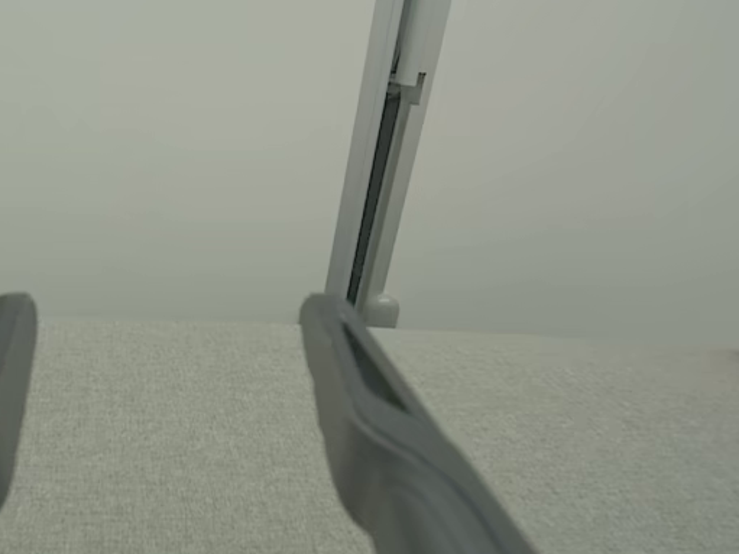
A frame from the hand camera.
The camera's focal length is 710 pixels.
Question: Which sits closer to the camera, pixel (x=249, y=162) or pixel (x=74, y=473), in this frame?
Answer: pixel (x=74, y=473)

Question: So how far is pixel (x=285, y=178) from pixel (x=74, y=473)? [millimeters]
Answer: 527

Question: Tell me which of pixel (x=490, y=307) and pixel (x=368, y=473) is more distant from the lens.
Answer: pixel (x=490, y=307)

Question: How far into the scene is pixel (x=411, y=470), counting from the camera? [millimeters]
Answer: 77

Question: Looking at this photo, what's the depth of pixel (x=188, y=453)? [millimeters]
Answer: 336

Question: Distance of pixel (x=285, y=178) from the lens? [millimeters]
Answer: 790

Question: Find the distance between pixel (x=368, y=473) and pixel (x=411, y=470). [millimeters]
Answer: 6

